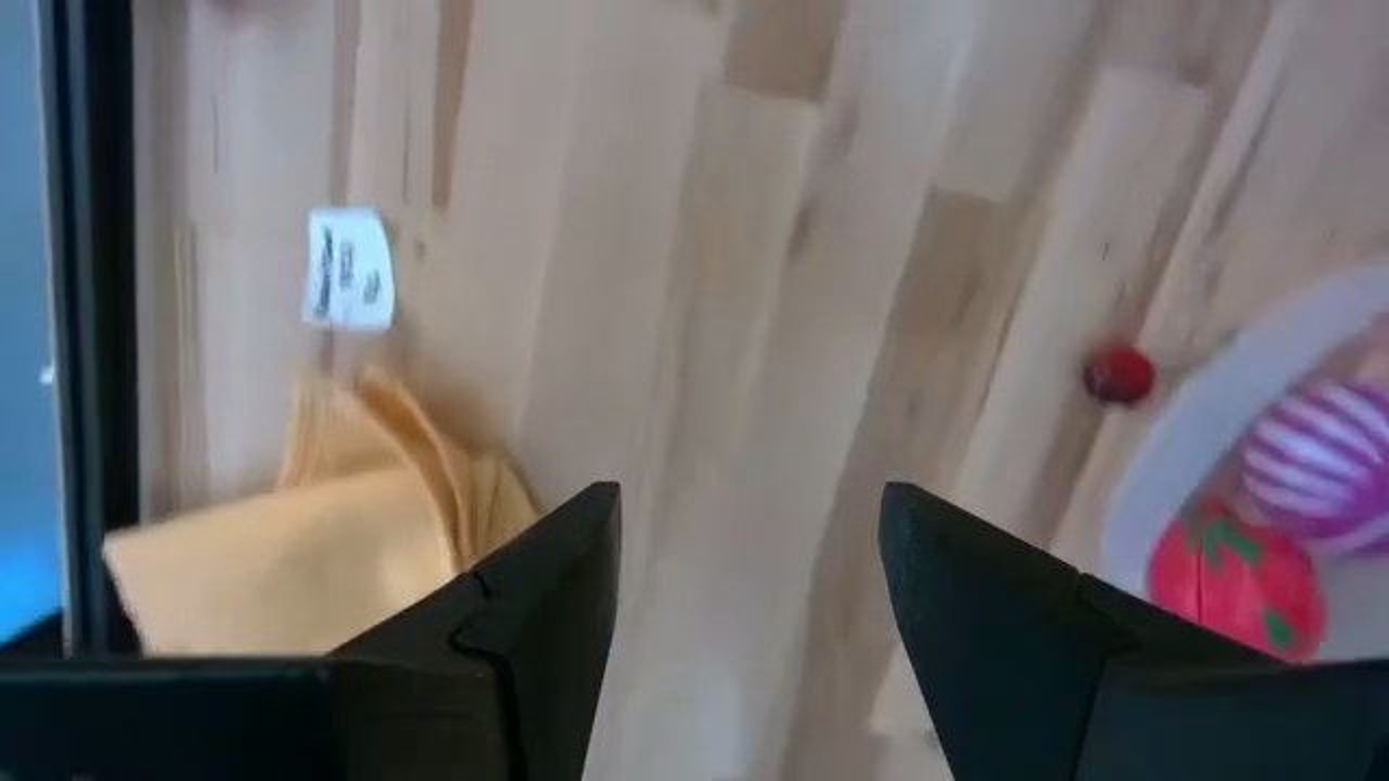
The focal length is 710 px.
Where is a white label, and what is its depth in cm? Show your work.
Pixel: (350, 285)
Opposite edges: (348, 209), (348, 328)
Apparent size = 328 - 209 = 119 px
Real size ~ 4.9 cm
Depth = focal length * real size / apparent size = 710 * 4.9 / 119 = 29.2 cm
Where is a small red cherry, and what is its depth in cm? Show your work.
Pixel: (1120, 372)
Opposite edges: (1118, 343), (1118, 402)
Apparent size = 402 - 343 = 59 px
Real size ~ 2.1 cm
Depth = focal length * real size / apparent size = 710 * 2.1 / 59 = 25.3 cm
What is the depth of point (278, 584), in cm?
31.1
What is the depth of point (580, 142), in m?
0.262
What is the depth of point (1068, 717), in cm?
6.2
